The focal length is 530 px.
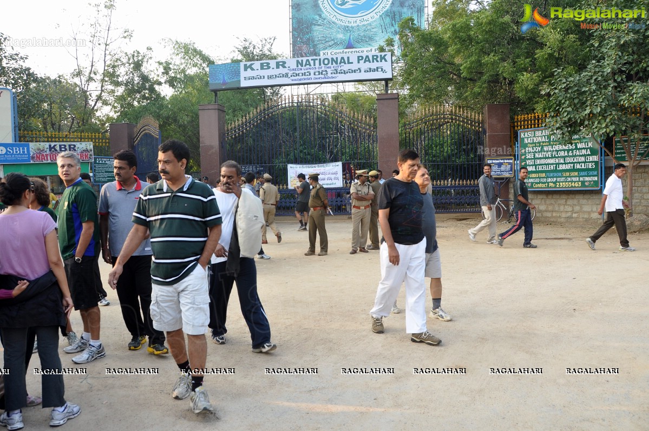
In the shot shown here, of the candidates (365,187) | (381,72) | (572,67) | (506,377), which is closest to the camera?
(506,377)

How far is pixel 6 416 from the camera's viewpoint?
329 centimetres

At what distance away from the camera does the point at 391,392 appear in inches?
146

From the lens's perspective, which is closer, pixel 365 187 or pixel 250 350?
pixel 250 350

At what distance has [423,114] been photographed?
51.7ft

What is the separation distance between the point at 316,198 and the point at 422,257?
537 centimetres

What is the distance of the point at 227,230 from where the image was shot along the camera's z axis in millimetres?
4469

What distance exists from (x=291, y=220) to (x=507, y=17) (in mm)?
8720

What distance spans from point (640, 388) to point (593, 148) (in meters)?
10.5

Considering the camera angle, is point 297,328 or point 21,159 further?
point 21,159

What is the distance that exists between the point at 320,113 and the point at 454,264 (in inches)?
357

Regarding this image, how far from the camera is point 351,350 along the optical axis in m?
4.56

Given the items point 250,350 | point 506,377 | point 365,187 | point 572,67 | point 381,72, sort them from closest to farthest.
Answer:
1. point 506,377
2. point 250,350
3. point 365,187
4. point 572,67
5. point 381,72

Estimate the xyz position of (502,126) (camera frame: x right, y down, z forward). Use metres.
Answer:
(5.01, -2.52, 14.89)

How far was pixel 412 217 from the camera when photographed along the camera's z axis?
470 cm

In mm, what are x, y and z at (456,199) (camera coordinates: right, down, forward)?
(3816, -469, 15258)

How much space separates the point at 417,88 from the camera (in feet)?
57.5

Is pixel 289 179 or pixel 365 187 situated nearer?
pixel 365 187

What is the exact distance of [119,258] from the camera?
362 centimetres

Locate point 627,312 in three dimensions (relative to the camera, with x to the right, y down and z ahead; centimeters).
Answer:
(314, 100, 547)

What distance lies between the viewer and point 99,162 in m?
16.1

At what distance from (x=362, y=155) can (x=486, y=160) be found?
145 inches

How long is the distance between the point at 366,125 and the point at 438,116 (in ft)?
7.21
